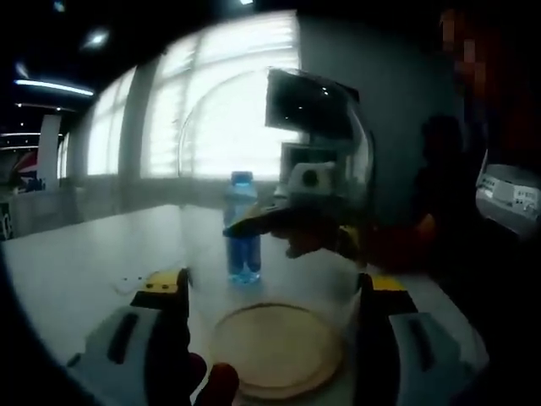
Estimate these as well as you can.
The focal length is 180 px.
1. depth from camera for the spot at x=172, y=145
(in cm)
155.6
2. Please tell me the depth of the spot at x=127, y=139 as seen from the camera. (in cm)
181.3
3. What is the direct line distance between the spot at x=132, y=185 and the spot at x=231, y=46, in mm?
2066
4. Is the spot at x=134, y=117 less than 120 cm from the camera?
No
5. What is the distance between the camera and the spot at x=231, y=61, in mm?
1339
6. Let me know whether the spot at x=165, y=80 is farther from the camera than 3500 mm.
No
